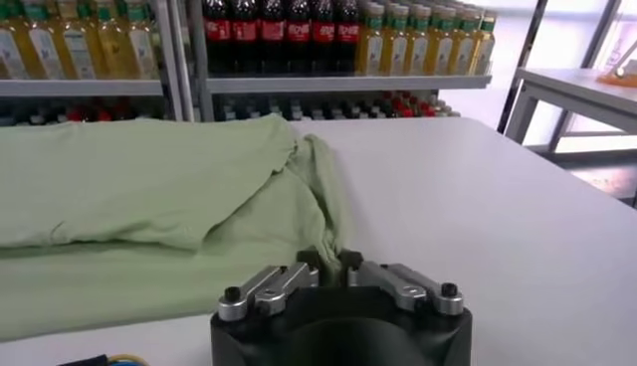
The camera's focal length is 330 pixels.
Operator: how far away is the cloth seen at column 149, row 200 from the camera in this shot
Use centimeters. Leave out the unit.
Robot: 27.0
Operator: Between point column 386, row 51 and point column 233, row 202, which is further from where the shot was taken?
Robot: point column 386, row 51
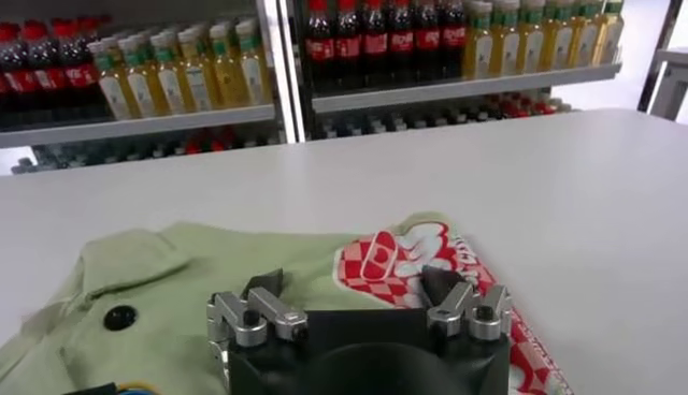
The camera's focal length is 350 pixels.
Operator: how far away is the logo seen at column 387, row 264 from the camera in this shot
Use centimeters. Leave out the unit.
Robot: 22.5
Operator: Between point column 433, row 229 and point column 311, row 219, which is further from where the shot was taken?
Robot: point column 311, row 219
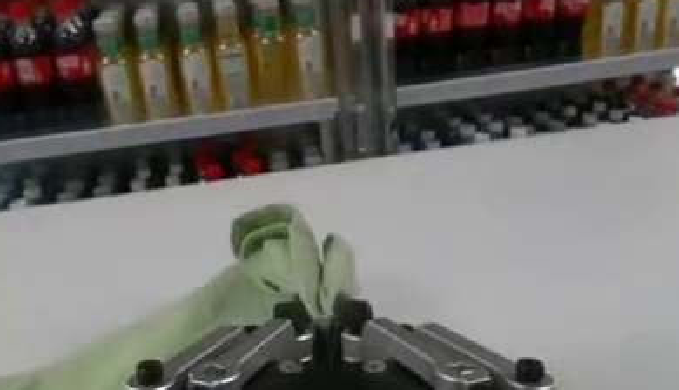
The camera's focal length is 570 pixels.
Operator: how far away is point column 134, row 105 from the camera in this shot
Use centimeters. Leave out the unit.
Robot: 103.7
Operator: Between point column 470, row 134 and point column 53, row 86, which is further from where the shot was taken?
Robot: point column 470, row 134
